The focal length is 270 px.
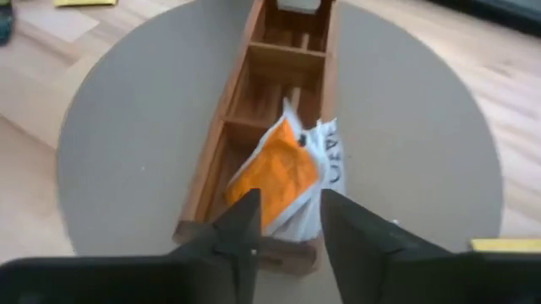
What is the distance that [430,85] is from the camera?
280mm

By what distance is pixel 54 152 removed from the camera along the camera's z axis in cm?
22.0

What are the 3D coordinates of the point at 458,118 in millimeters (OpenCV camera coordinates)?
(183, -34, 261)

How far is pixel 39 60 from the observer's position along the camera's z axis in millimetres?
267

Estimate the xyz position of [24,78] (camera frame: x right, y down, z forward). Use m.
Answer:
(-0.228, -0.070, 0.255)

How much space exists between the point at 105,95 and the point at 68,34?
0.102 metres

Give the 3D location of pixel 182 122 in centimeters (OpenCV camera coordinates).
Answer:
(-7.5, -2.8, 24.1)

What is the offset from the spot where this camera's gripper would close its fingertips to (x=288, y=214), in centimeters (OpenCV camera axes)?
(-0.1, 1.1, 2.4)

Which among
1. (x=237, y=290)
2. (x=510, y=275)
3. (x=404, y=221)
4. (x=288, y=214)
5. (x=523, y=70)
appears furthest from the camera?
(x=523, y=70)

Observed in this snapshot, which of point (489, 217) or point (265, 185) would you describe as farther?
point (489, 217)

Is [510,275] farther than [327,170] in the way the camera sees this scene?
No

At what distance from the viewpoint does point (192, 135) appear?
235 millimetres

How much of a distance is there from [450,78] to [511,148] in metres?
0.089

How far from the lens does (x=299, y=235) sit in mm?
133

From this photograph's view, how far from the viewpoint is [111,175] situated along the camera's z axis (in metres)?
0.213

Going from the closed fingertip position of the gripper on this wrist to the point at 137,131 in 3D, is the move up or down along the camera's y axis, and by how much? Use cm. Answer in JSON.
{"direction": "up", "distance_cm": 3.8}

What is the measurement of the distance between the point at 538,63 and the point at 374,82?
20.0 cm

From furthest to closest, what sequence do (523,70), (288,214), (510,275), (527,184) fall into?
(523,70), (527,184), (288,214), (510,275)

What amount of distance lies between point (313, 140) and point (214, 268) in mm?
121

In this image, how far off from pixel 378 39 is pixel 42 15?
373 mm

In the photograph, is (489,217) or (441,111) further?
(441,111)

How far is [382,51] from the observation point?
0.987 ft

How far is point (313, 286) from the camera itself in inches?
7.21

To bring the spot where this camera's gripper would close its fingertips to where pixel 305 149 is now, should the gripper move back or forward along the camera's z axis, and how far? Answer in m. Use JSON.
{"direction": "forward", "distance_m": 0.038}

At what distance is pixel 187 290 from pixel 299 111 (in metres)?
0.218

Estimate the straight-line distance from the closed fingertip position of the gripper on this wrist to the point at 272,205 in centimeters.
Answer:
3.3

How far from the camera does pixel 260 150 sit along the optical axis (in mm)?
162
